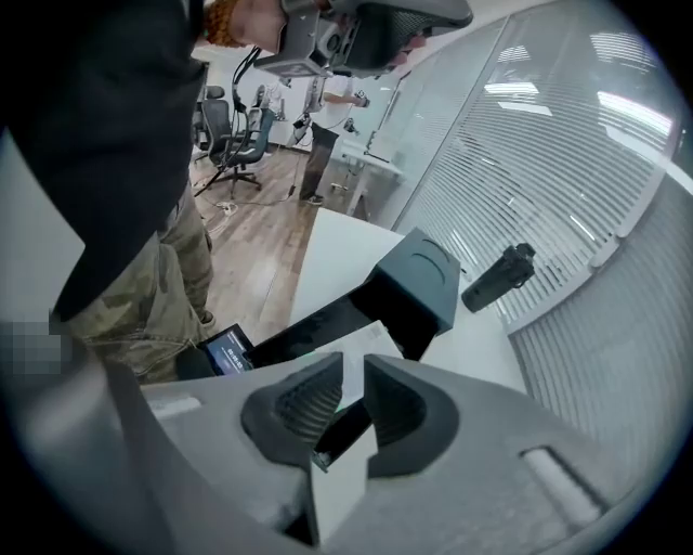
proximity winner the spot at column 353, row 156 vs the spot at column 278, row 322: The spot at column 278, row 322
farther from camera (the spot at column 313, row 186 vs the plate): Not in view
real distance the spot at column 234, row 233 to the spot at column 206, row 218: 35.3 centimetres
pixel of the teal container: column 427, row 272
